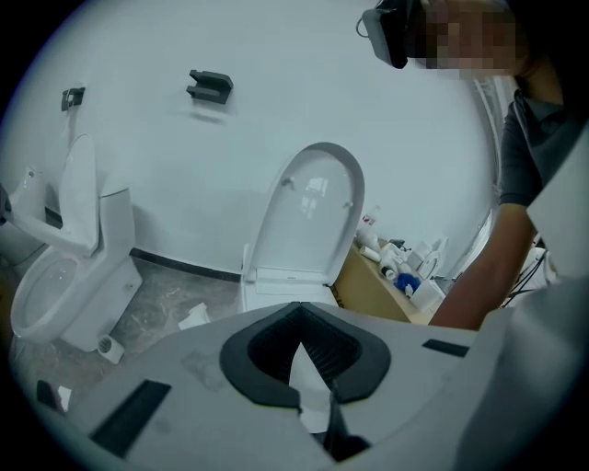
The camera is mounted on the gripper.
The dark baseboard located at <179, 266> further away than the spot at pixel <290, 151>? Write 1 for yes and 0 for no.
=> 1
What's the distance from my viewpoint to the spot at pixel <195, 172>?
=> about 52.9 centimeters
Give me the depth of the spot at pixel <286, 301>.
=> about 45.7 centimeters
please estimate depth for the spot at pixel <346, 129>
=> about 53.8 centimeters
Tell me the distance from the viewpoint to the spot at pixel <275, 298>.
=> about 44.7 centimeters
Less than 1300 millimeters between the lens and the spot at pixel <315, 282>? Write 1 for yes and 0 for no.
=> 1
